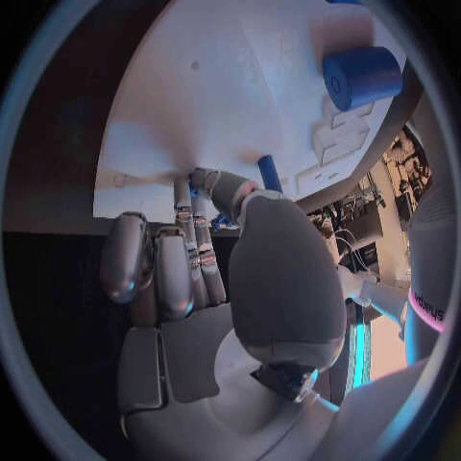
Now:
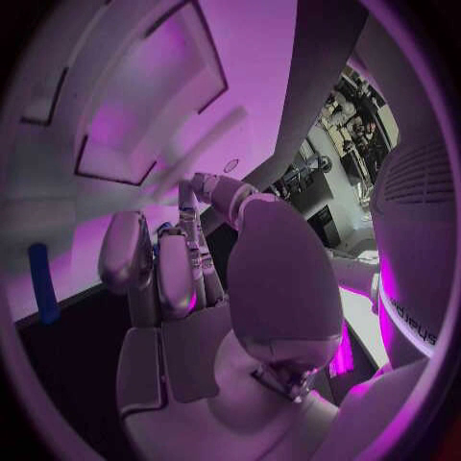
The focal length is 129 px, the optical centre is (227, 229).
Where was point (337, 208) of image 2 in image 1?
[384, 251]
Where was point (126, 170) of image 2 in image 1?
[325, 158]
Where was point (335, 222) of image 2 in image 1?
[379, 265]
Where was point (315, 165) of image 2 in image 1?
[371, 197]
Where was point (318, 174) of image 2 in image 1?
[372, 207]
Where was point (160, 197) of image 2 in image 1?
[300, 177]
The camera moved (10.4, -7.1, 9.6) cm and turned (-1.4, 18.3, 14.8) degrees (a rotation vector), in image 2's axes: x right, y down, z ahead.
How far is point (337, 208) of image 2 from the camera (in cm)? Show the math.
Same point in image 1: (384, 251)
Lens distortion: too large to triangulate
Estimated depth ≈ 214.6 cm
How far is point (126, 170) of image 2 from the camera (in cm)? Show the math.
Same point in image 1: (325, 158)
Lens distortion: too large to triangulate
Estimated depth ≈ 5.0 cm
